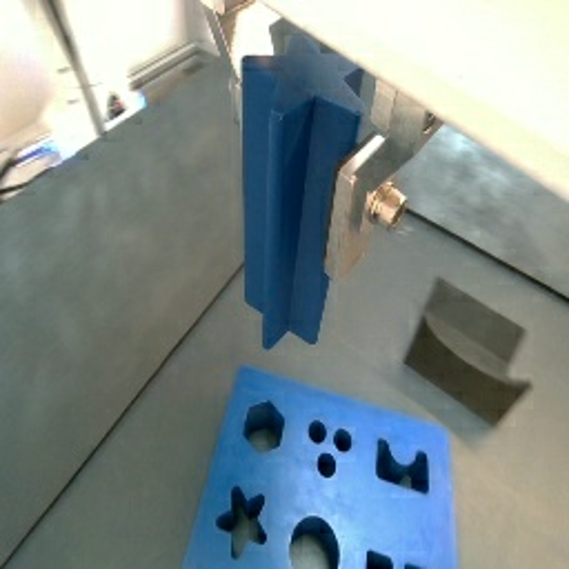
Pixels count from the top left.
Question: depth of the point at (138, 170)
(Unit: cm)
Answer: 43.3

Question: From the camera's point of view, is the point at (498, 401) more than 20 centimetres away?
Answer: Yep

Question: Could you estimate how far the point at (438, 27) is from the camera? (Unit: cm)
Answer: 7.2

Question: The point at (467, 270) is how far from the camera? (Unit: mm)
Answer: 549

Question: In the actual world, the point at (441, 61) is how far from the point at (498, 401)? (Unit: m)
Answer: 0.414

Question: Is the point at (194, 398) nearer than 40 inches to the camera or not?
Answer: Yep

